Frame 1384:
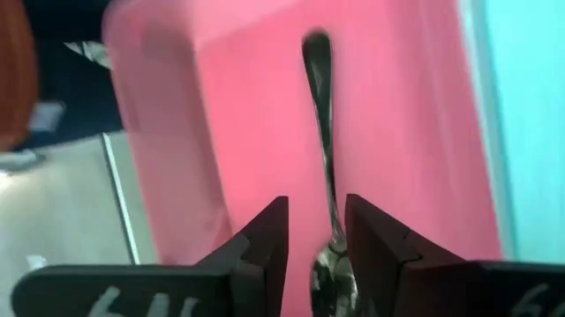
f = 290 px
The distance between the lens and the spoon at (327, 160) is 19 centimetres.
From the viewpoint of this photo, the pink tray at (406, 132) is 17 centimetres away.
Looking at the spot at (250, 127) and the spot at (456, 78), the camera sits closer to the spot at (456, 78).
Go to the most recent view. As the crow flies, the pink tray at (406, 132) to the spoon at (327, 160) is 5 centimetres.
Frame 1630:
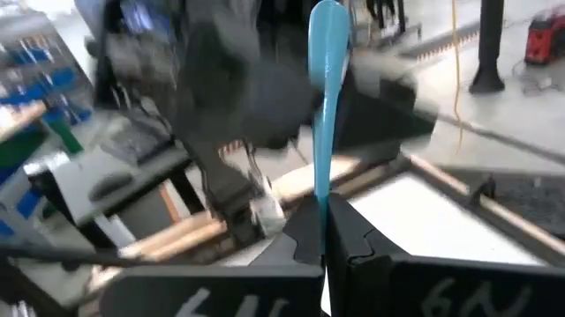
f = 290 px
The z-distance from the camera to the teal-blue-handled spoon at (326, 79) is 10 centimetres.
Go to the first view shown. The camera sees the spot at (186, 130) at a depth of 21 centimetres.
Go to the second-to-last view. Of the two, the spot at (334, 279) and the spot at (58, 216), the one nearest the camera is the spot at (334, 279).
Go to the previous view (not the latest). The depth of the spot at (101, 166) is 156 centimetres.
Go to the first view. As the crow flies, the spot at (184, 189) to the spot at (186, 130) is 5 centimetres.
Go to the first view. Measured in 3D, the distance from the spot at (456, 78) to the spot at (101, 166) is 179 centimetres.
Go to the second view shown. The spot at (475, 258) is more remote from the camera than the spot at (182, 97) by 28 centimetres.
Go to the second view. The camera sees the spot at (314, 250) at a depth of 6 centimetres.
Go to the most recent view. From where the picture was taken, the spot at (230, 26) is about 13 centimetres away.
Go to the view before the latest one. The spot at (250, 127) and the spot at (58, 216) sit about 220 centimetres from each other.
